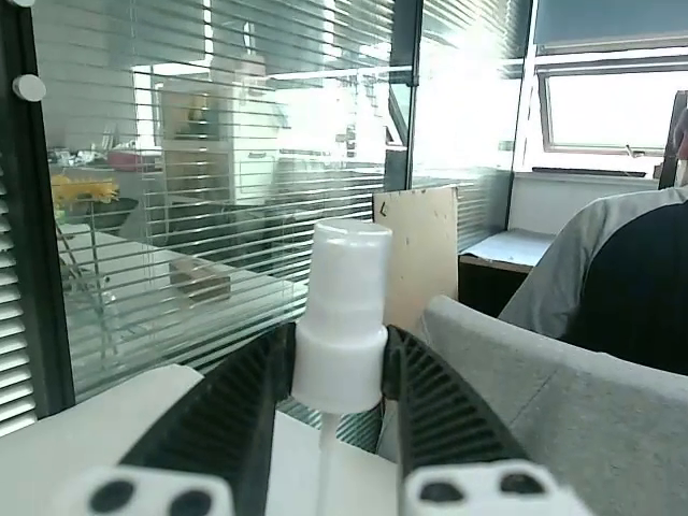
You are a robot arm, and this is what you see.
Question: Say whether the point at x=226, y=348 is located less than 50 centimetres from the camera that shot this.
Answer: no

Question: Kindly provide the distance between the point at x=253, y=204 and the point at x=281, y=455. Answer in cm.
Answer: 47.2

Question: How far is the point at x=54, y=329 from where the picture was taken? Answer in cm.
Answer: 63.2

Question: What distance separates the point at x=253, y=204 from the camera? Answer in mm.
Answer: 898

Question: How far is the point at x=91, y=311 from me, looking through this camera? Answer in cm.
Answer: 68.9

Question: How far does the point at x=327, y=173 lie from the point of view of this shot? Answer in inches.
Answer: 41.7

